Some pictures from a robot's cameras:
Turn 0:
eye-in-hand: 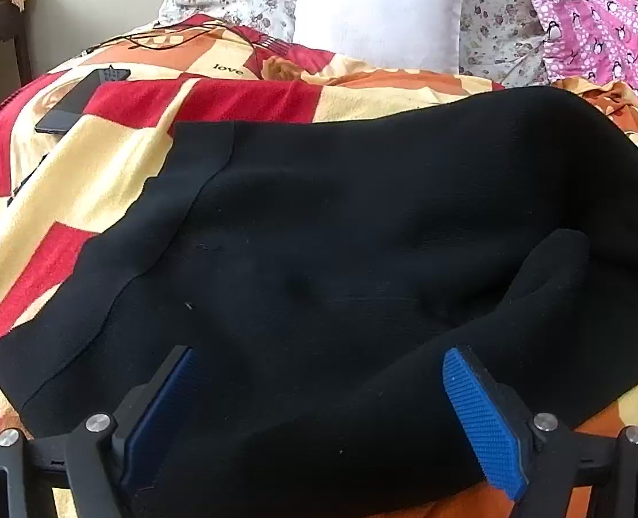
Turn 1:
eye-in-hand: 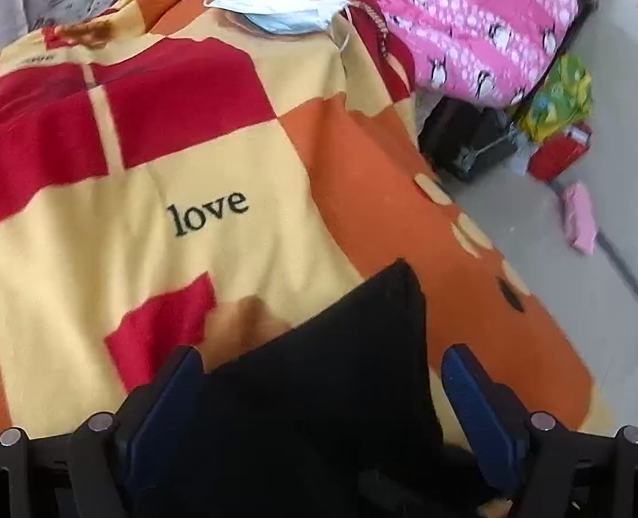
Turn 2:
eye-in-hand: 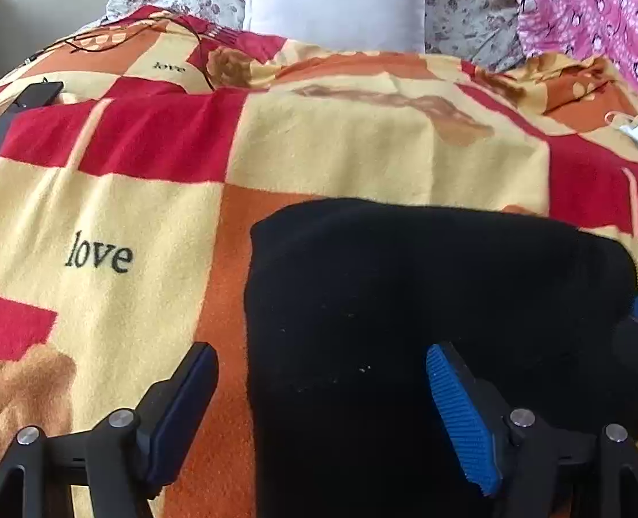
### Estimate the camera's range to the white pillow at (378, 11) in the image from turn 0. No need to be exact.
24 in.

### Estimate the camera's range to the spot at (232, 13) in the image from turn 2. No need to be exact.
24 in.

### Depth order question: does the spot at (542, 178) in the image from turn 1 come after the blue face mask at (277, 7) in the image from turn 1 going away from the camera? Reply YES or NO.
YES.

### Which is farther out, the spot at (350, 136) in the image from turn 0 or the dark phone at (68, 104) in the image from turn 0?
The dark phone at (68, 104) in the image from turn 0.

